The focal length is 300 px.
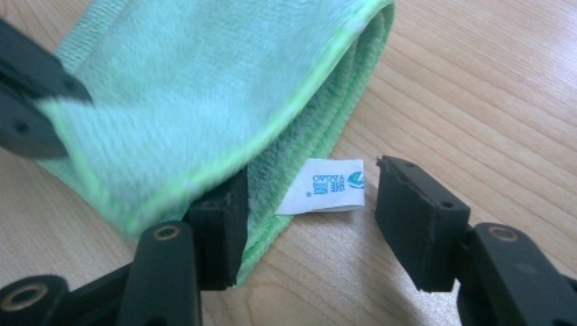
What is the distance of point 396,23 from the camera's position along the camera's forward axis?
0.152 m

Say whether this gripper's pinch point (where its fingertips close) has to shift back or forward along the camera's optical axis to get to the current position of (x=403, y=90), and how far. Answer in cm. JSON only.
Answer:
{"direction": "forward", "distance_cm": 2.0}

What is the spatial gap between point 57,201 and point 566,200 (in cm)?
19.5

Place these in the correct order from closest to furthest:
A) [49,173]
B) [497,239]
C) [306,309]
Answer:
[497,239]
[306,309]
[49,173]

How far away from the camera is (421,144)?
0.120m

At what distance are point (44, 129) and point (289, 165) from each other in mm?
68

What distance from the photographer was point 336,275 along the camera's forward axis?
3.96 inches

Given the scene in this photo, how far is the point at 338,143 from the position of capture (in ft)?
0.370

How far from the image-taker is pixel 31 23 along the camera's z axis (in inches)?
6.51

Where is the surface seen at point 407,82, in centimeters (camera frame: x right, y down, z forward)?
(5.5, -3.7, 13.5)

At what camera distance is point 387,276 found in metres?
0.100

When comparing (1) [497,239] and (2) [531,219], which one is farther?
(2) [531,219]

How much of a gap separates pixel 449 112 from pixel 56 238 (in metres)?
0.166

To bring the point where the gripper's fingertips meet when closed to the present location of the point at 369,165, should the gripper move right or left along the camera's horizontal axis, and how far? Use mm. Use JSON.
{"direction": "right", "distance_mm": 23}

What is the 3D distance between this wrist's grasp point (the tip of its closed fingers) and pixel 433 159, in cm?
5.0

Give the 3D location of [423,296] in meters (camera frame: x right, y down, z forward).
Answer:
(0.045, 0.044, 0.096)

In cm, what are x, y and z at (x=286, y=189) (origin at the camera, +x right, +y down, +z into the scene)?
(-0.1, 0.9, 9.9)

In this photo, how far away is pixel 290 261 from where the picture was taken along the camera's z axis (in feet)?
0.339

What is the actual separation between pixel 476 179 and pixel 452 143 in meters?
0.017

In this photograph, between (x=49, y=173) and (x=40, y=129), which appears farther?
(x=49, y=173)

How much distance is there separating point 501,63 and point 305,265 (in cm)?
12.9

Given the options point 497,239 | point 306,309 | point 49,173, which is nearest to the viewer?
point 497,239

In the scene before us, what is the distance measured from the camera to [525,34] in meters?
0.144

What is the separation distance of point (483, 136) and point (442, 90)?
2.7 centimetres

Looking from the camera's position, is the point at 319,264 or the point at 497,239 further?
the point at 319,264

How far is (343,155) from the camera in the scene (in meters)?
0.107

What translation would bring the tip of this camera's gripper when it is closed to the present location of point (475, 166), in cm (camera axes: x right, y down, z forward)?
(6.5, -0.5, 0.3)
